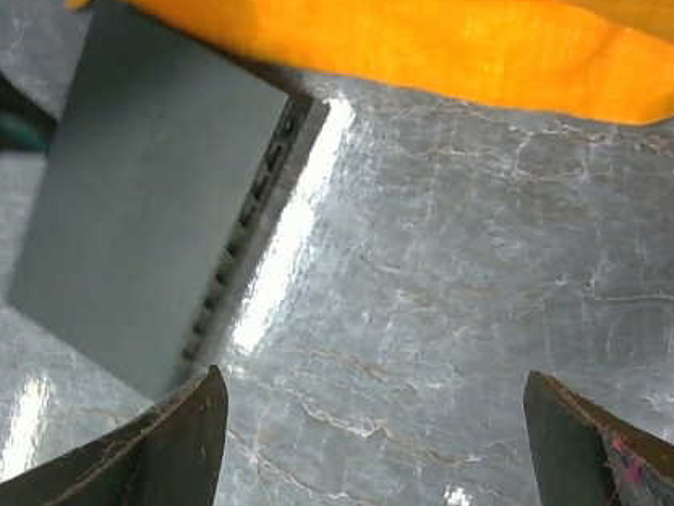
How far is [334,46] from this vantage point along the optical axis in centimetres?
27.4

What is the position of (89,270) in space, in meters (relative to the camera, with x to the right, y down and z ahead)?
(-0.118, 0.009, 0.312)

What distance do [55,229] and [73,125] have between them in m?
0.050

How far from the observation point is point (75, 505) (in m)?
0.078

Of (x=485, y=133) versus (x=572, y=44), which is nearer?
(x=572, y=44)

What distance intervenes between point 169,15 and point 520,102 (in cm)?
16.3

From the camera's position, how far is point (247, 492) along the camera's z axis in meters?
0.325

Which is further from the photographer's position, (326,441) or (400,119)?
(326,441)

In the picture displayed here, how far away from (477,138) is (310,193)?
0.259ft

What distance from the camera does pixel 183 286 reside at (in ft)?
0.981

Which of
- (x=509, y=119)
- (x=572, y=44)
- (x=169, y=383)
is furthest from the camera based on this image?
(x=169, y=383)

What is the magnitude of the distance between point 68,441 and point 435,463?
21.0 centimetres

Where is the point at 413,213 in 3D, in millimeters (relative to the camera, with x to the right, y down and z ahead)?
(34, -17, 279)

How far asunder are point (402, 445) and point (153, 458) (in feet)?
0.690

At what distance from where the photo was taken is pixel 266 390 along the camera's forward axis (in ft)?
1.030

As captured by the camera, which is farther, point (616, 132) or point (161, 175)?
point (161, 175)

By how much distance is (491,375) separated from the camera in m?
0.275

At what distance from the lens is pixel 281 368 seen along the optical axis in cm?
31.0

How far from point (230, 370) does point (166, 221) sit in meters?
0.080

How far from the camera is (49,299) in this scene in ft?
1.058

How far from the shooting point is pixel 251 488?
12.75 inches

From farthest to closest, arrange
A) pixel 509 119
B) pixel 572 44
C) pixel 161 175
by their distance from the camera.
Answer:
pixel 161 175, pixel 509 119, pixel 572 44

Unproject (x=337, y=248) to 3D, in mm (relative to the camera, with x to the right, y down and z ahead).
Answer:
(1, -1, 293)
